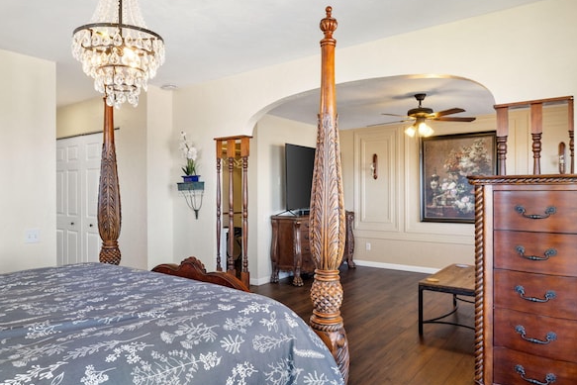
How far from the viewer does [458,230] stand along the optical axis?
578 cm

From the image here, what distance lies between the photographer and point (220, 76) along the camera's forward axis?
412cm

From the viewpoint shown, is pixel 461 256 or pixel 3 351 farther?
pixel 461 256

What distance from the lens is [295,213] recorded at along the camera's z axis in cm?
585

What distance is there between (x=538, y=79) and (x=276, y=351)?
7.73 feet

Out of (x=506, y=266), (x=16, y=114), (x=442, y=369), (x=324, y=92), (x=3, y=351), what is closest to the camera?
(x=3, y=351)

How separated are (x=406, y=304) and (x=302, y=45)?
2.95 metres

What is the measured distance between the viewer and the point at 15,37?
304cm

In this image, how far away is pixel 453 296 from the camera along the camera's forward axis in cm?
429

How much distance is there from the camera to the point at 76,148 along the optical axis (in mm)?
5198

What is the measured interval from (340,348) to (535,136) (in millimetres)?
1886

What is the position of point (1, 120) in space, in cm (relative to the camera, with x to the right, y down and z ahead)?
(-243, -61, 328)

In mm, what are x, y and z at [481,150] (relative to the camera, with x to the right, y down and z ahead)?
(2761, -594, 5674)

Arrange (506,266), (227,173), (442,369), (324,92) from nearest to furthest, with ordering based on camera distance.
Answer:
1. (324,92)
2. (506,266)
3. (442,369)
4. (227,173)

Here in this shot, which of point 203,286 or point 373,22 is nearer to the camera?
point 203,286

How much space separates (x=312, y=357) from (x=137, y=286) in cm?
87

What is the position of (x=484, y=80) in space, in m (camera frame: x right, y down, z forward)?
(1.33, -0.76, 2.70)

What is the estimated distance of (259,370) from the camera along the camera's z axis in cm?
123

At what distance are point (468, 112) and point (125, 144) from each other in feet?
15.2

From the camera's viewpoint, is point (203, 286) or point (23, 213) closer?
point (203, 286)

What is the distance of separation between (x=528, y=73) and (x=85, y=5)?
290 cm

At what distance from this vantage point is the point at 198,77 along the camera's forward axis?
13.6ft

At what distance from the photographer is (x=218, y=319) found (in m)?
1.30
